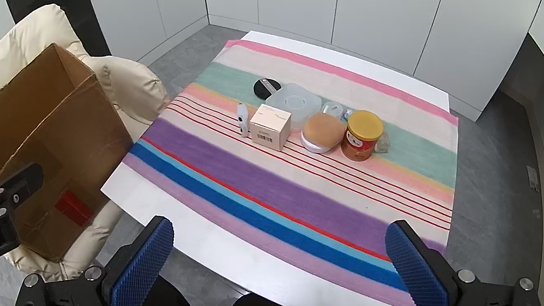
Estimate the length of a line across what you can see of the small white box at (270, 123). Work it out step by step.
Physical size ≈ 6.2 cm
Endpoints: (263, 145), (276, 108)
Apparent size = √((276 - 263)² + (145 - 108)²) = 39 px
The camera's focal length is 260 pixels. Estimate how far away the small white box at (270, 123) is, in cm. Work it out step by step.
Distance = focal length × physical size / apparent size = 260 × 6.2 / 39 = 41.3 cm
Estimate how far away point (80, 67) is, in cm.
32.0
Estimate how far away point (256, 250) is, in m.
0.317
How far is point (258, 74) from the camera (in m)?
0.529
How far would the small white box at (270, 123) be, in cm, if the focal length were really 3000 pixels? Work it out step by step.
Distance = focal length × physical size / apparent size = 3000 × 6.2 / 39 = 476.9 cm
